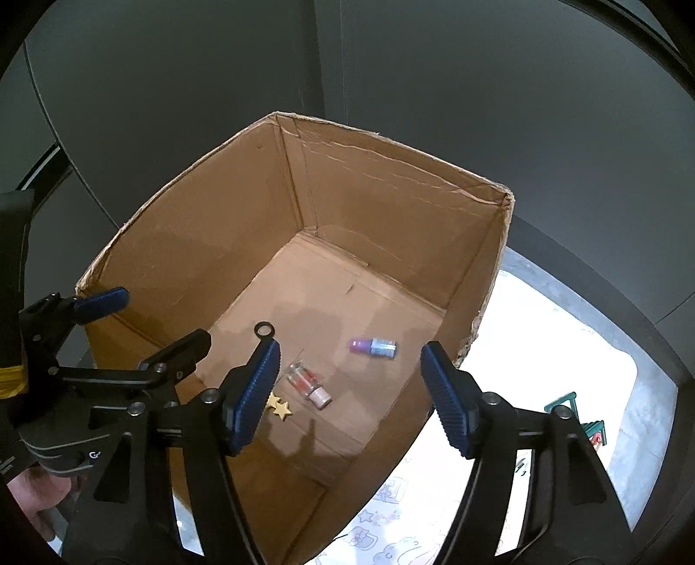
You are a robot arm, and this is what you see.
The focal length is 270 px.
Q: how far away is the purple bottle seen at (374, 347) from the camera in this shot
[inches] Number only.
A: 13.4
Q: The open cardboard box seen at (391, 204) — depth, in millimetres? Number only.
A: 279
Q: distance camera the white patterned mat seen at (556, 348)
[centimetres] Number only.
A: 31.5
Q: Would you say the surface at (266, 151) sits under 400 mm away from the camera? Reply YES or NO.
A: YES
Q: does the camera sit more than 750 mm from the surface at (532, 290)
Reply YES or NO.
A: NO
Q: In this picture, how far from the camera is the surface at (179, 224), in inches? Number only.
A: 9.4
